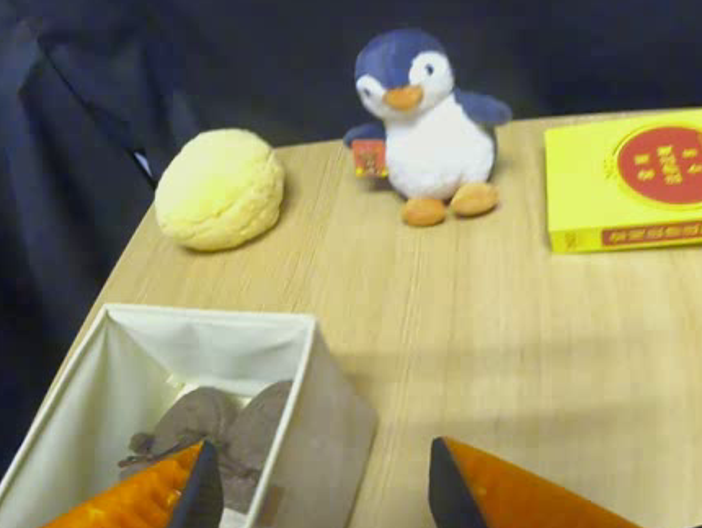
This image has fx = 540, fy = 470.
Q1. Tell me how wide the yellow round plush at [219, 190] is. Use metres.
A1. 0.149 m

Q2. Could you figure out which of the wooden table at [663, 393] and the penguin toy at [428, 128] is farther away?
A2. The penguin toy

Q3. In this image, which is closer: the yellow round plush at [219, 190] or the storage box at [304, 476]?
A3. The storage box

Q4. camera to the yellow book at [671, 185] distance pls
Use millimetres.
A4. 433 mm

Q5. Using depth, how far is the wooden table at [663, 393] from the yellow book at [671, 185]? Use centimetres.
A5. 22.5 cm

